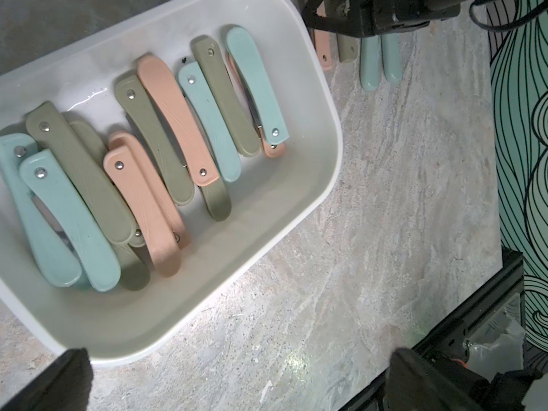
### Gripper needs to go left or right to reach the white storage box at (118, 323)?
left

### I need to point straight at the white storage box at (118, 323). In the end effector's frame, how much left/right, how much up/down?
3.1 in left and 3.2 in down

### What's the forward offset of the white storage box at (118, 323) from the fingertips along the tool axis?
approximately 3.3 in

